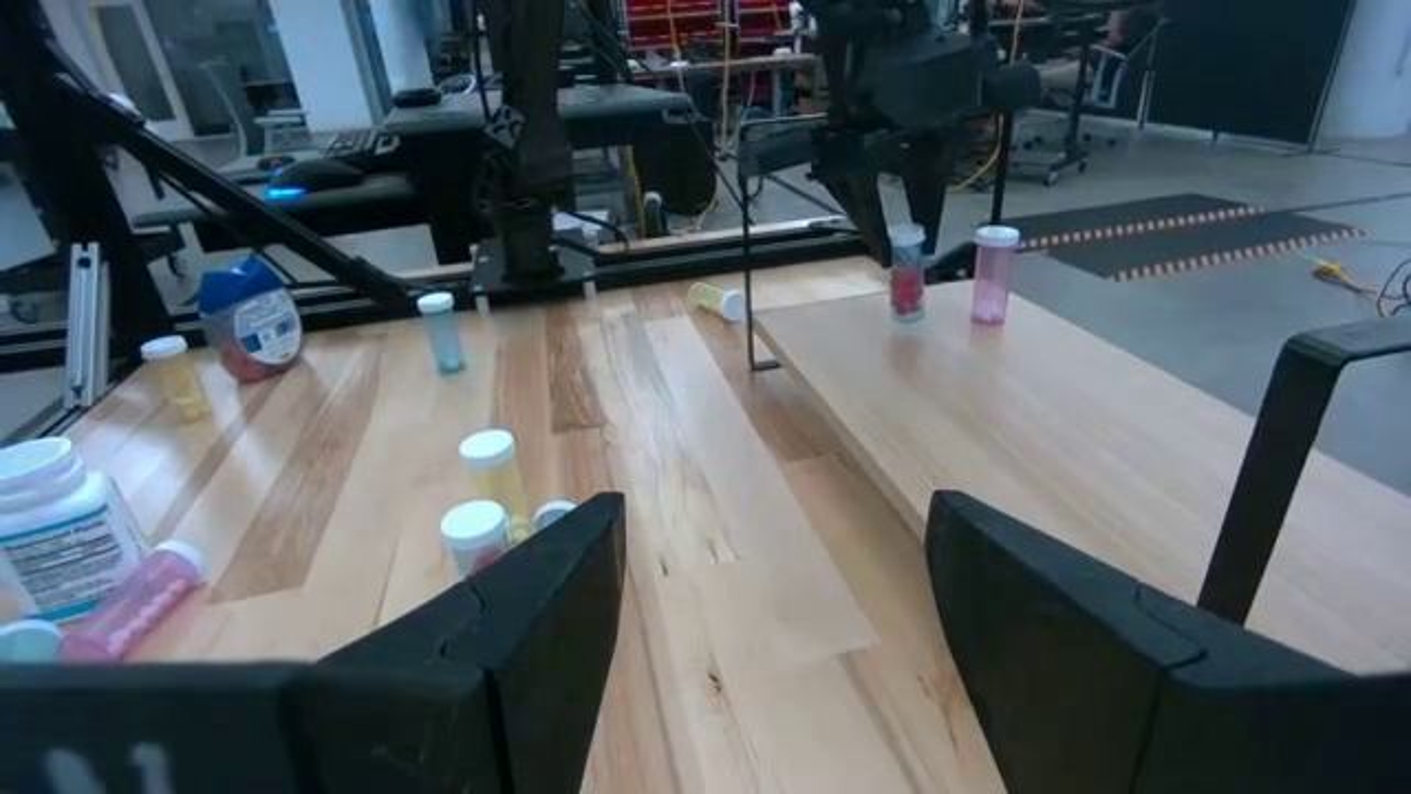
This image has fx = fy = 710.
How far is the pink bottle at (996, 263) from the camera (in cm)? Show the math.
Real span ≈ 6.4 cm
Edge pixels: (992, 323), (999, 229)
Span in the image = √((999 - 992)² + (323 - 229)²) = 94 px
Depth = focal length × real span / span in the image = 710 × 6.4 / 94 = 48.3 cm
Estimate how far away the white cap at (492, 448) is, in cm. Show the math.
Real span ≈ 2.9 cm
Edge pixels: (459, 448), (514, 448)
Span in the image = 514 - 459 = 55 px
Depth = focal length × real span / span in the image = 710 × 2.9 / 55 = 37.4 cm
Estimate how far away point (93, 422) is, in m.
0.548
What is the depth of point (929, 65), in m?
0.368
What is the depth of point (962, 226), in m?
3.735
